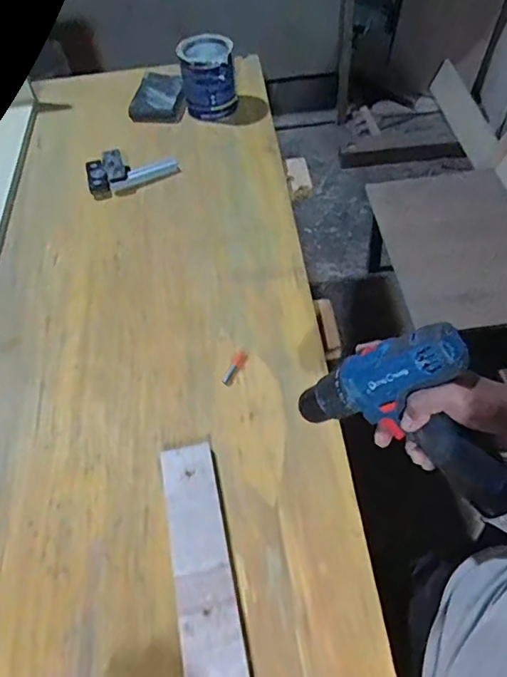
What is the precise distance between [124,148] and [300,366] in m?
0.639

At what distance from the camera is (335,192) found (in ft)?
7.085

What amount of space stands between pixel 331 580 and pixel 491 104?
2122 millimetres

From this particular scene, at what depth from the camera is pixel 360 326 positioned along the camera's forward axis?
5.854 ft

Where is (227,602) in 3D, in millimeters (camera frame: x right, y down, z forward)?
(-27, 272, 541)

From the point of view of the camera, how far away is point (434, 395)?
0.445 metres

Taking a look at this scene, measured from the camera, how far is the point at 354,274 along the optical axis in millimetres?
1829

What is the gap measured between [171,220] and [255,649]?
662 millimetres

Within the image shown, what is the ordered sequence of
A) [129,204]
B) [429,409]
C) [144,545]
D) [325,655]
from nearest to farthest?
[429,409], [325,655], [144,545], [129,204]

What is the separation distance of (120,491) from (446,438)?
390 mm

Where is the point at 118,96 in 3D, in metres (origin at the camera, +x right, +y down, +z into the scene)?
(-0.299, -0.535, 1.160)

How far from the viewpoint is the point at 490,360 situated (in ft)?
4.379

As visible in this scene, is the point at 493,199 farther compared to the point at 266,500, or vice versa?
the point at 493,199

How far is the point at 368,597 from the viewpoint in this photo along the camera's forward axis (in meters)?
0.551

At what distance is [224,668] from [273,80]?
2360 millimetres

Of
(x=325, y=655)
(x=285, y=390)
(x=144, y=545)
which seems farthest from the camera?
(x=285, y=390)

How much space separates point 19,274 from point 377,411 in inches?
26.09

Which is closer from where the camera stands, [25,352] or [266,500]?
[266,500]

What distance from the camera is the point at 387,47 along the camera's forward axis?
7.609 ft

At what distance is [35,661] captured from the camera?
533 mm

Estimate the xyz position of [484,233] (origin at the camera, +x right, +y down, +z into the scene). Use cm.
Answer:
(63.0, -28.6, 142.9)

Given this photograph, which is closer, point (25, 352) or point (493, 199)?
point (25, 352)

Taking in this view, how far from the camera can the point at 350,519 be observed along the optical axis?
23.52 inches
